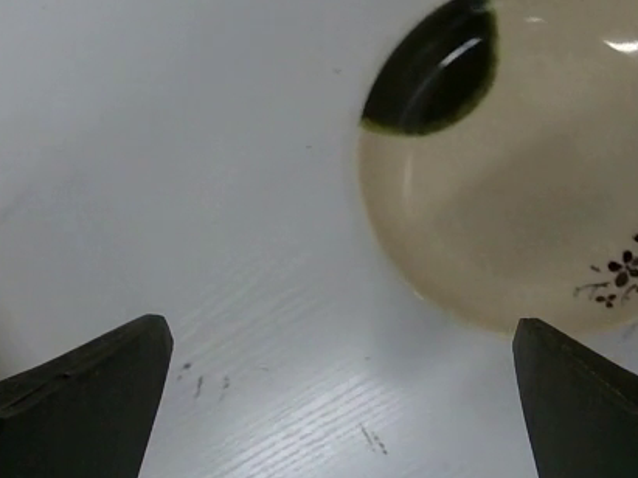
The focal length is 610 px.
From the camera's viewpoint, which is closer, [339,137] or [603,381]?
[603,381]

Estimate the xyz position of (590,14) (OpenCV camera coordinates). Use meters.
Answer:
(0.112, -0.093, 0.245)

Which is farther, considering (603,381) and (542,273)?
(542,273)

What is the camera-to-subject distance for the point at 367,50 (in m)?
0.28

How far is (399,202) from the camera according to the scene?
26.6cm

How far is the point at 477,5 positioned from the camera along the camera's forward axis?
0.831 ft

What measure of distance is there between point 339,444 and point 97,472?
17.5 centimetres

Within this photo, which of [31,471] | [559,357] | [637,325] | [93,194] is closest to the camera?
[31,471]

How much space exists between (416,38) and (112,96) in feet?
0.53

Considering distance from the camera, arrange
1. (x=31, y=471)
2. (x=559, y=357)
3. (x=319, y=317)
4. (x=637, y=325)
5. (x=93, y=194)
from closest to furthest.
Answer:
(x=31, y=471) → (x=559, y=357) → (x=637, y=325) → (x=319, y=317) → (x=93, y=194)

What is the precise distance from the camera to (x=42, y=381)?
0.338 feet

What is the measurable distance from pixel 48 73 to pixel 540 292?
274 mm

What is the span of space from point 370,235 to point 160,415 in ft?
0.44

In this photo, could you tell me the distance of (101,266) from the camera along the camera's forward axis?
0.32m

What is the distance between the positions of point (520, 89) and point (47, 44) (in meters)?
0.25

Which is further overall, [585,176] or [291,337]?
[291,337]

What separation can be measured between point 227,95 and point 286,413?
15.5 cm

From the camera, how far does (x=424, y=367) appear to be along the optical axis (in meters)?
0.26

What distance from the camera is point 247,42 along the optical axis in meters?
0.30

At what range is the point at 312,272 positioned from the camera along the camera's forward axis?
28.3 cm

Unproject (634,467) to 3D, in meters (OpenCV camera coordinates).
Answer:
(0.043, 0.032, 0.080)

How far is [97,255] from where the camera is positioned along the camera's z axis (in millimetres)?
317

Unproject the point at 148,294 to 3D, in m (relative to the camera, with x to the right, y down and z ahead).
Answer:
(-0.084, 0.027, 0.307)
